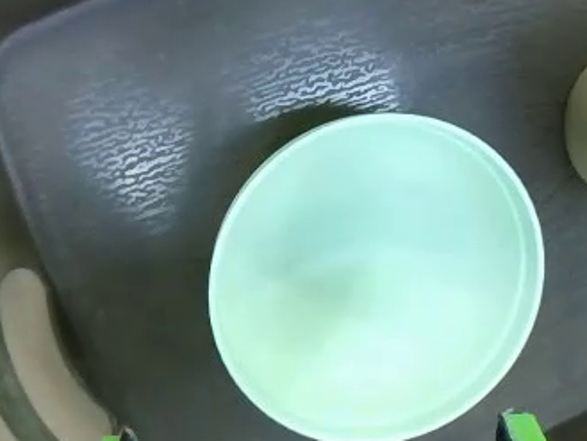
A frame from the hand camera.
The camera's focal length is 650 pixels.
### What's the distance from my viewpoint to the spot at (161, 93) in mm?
~233 mm

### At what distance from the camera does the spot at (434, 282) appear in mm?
~216 mm

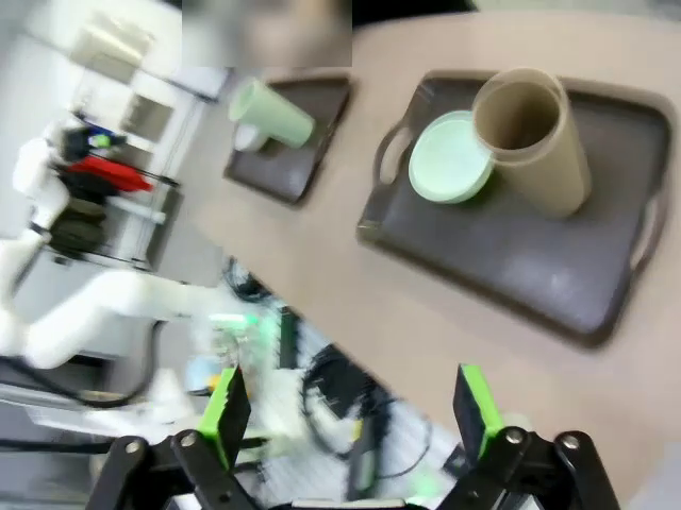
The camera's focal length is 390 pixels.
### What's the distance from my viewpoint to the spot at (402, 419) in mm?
~637 mm

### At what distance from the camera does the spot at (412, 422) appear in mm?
~624 mm

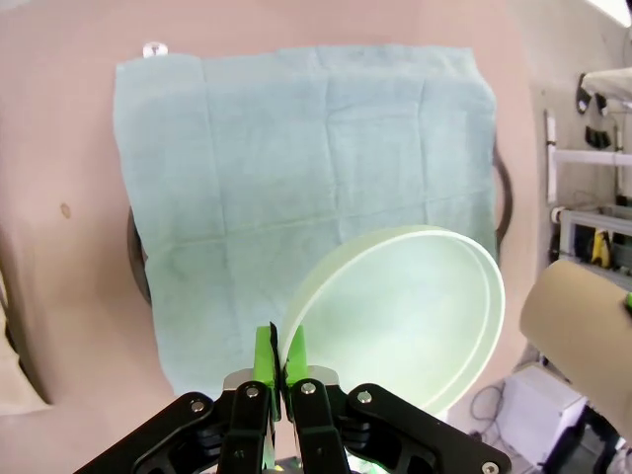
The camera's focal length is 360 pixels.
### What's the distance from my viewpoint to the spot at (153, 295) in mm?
~306 mm

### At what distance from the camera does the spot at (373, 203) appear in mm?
~365 mm

